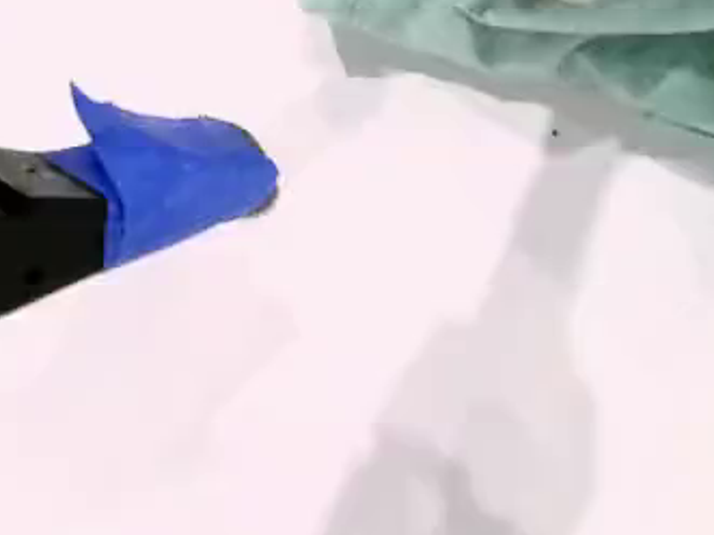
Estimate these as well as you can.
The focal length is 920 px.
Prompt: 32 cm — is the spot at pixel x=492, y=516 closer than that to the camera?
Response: Yes.

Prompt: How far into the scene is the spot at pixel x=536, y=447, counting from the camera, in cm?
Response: Depth: 16.3 cm.

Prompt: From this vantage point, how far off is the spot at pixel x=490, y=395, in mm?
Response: 169 mm, roughly.

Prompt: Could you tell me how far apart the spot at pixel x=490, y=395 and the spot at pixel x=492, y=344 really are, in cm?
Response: Estimated: 1.0 cm.

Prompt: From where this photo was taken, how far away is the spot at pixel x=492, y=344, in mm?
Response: 170 mm, roughly.

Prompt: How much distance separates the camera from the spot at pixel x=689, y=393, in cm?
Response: Its depth is about 15.0 cm.

